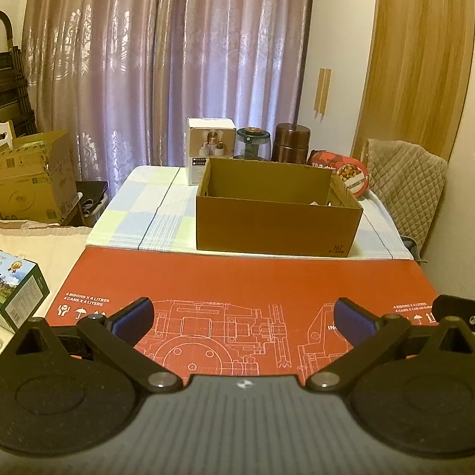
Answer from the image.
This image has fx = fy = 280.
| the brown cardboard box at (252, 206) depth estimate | 0.514 m. |
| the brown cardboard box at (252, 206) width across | 0.329 m. |
